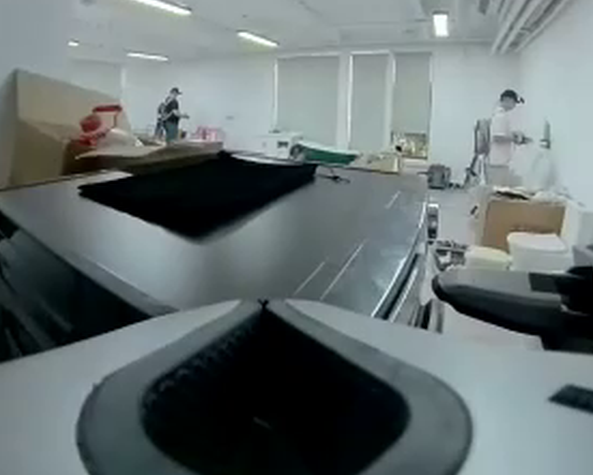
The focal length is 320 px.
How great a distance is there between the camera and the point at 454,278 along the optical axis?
20.8 centimetres

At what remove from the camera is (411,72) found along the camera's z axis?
4289 mm

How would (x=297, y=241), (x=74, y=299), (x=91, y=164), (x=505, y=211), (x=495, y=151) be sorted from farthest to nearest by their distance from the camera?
(x=495, y=151)
(x=505, y=211)
(x=91, y=164)
(x=297, y=241)
(x=74, y=299)

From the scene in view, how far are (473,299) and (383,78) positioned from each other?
4919mm

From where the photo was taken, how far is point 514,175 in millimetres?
3510

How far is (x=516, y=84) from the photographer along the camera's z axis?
3.970m

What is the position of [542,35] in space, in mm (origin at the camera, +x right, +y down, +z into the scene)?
(3180, -2279, 3043)

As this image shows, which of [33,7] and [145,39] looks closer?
[33,7]

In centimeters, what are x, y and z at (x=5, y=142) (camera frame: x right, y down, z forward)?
(-114.3, -30.3, 95.5)

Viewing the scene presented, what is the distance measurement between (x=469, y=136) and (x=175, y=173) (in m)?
5.029

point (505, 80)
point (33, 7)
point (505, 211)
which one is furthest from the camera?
point (505, 80)

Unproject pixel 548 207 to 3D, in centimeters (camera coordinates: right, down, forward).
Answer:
(210.7, -13.8, 241.0)

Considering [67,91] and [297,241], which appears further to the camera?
[67,91]

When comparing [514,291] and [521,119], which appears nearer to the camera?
[514,291]

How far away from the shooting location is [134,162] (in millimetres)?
571

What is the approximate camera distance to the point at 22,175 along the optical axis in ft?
2.685

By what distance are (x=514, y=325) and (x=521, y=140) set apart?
13.646 feet

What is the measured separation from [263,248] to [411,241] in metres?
0.146

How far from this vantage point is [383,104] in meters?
4.529

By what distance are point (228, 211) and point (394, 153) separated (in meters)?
4.912

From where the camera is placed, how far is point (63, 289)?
0.811ft

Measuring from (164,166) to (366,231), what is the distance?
0.433 meters

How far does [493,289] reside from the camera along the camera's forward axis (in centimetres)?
19.3
